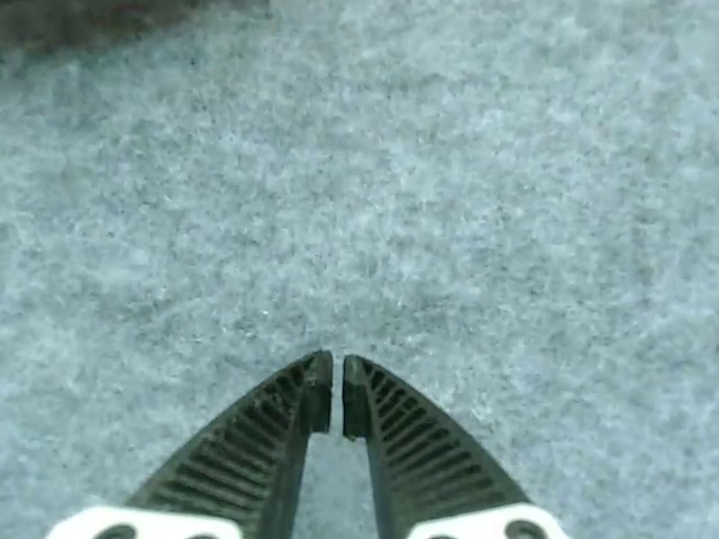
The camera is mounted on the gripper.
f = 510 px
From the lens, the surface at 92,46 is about 16.3 centimetres away.
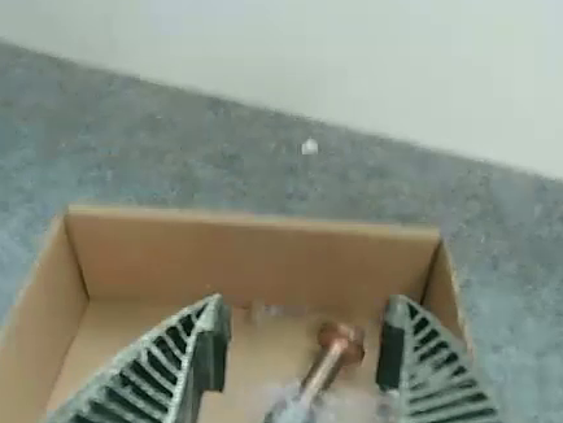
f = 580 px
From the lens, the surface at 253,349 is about 25.2 centimetres away.
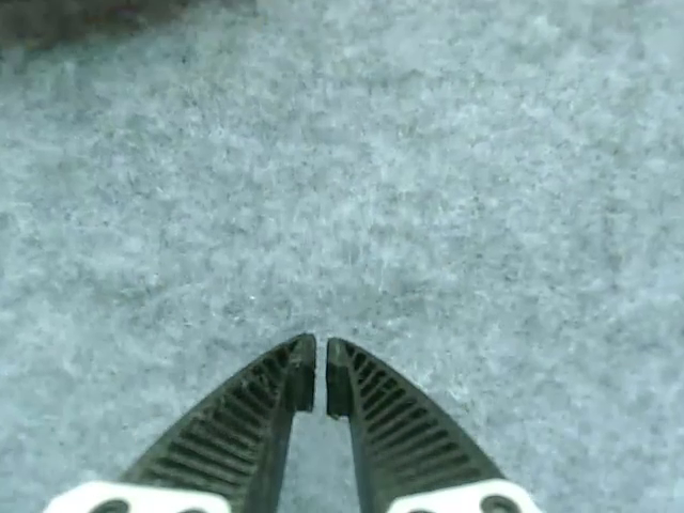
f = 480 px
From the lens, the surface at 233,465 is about 8.2 centimetres away.
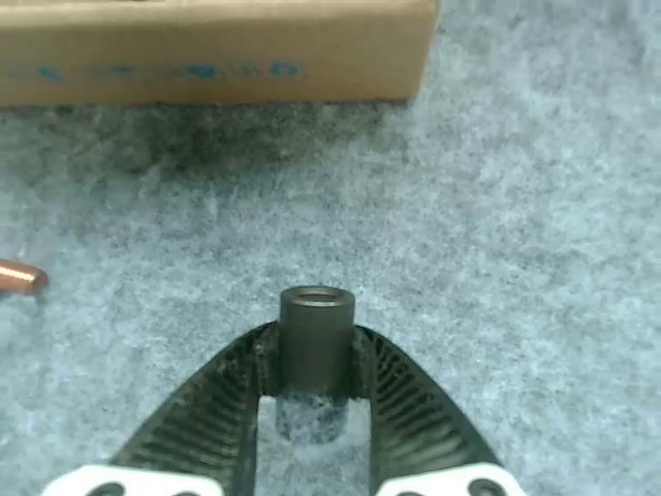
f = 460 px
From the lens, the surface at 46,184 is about 15.9 centimetres away.
